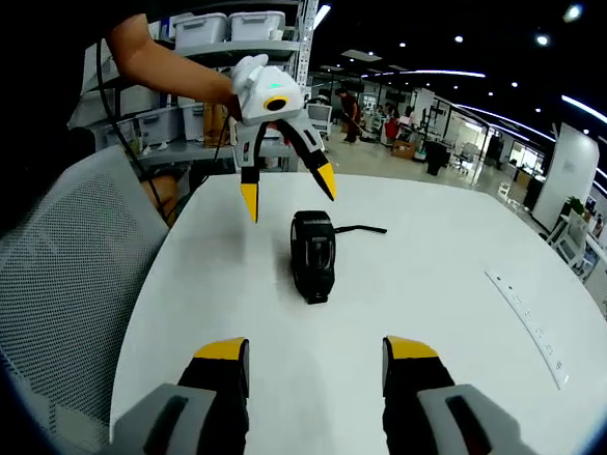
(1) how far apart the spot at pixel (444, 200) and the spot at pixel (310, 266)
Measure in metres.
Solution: Approx. 0.549 metres
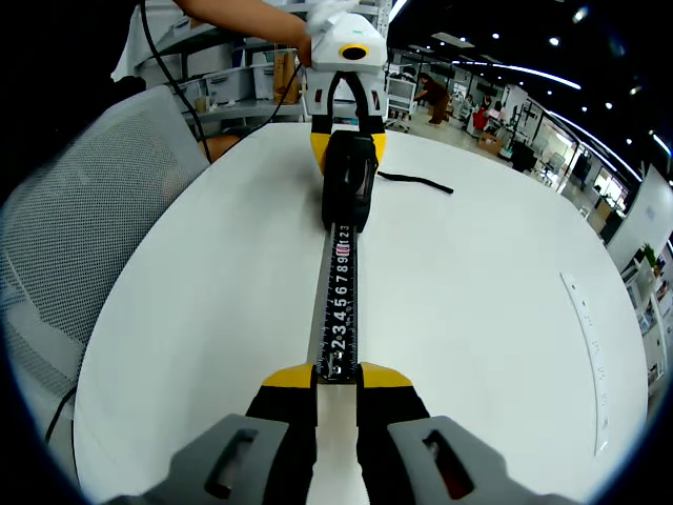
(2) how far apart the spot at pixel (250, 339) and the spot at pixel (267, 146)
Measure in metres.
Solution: Approx. 0.351 metres
